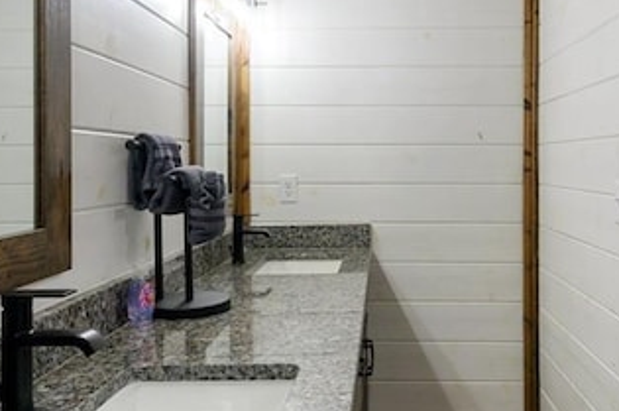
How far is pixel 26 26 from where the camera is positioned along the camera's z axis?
120 centimetres

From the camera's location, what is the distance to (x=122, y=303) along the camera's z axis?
5.25 feet

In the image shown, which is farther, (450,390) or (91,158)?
(450,390)

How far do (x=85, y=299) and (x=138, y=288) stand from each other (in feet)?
0.72

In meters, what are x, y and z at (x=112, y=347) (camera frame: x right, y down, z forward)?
(-0.39, 0.28, 1.42)

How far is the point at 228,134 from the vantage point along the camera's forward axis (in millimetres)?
2820

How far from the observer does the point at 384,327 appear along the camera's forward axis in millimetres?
3023

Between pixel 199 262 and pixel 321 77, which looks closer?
pixel 199 262

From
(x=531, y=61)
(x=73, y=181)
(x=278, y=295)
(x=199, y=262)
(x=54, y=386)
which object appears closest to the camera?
(x=54, y=386)

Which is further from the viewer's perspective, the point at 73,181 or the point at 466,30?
the point at 466,30

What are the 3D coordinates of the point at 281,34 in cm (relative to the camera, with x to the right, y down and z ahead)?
(-12, -77, 298)

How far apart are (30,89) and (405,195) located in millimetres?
1980

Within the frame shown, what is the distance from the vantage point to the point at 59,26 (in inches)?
51.4

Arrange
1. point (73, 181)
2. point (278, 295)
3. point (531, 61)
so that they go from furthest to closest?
point (531, 61) → point (278, 295) → point (73, 181)

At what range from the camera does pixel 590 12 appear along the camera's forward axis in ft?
6.77

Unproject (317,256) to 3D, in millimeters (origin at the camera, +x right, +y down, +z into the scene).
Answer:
(41, 207, 2784)

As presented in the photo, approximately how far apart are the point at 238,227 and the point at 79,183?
122 cm

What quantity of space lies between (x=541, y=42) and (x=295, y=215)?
1.32 m

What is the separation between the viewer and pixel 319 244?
2.98 m

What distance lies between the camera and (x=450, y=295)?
9.74 ft

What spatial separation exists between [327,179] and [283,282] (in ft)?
3.16

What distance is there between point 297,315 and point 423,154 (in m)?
1.51

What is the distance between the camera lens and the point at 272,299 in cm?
184
